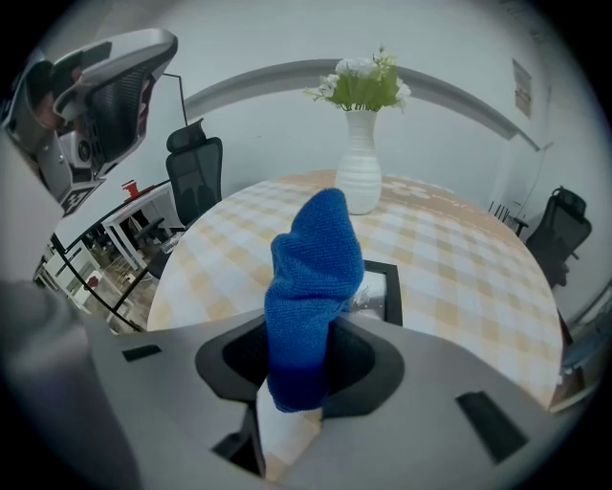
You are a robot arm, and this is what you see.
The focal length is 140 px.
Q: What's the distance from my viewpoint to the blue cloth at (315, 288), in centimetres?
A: 7.5 cm
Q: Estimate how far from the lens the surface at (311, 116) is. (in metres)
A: 0.903 m
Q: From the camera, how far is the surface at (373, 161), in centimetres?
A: 23.9 cm
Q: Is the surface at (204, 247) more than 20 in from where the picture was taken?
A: nope
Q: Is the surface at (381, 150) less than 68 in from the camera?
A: yep
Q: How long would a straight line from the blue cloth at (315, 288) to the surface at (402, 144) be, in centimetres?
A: 136.5 cm
